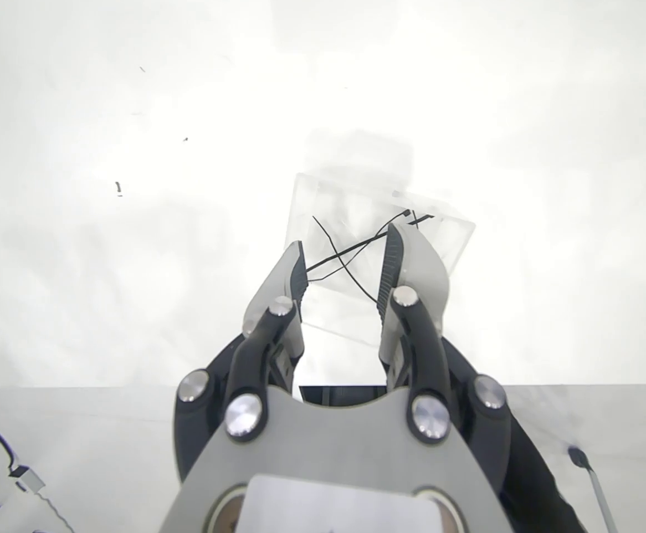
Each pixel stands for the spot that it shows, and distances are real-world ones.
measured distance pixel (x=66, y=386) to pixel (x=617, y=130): 0.569 m
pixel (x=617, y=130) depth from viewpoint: 0.114 m
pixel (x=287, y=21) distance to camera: 0.128 m
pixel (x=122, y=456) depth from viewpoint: 1.992 m
